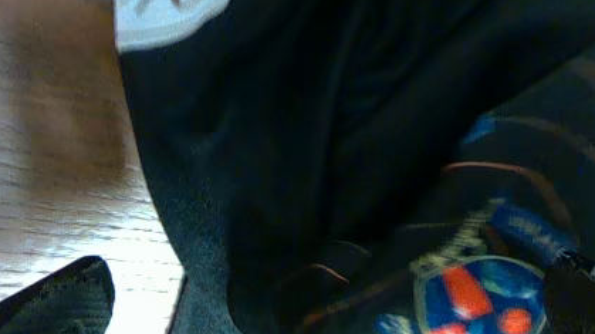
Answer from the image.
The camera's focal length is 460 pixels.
If I wanted my jaws lined up with the T-shirt near (388, 155), how far would I slide sideways (centimetres)?
Right: 1.7 cm
Along the approach vector, what's the offset from the TCP to the T-shirt near (388, 155) (centimetres)?
About 4.4 cm
How big a vertical shift, in the tool frame, aims the gripper at the T-shirt near (388, 155) (centimetres)?
Up: 0.3 cm
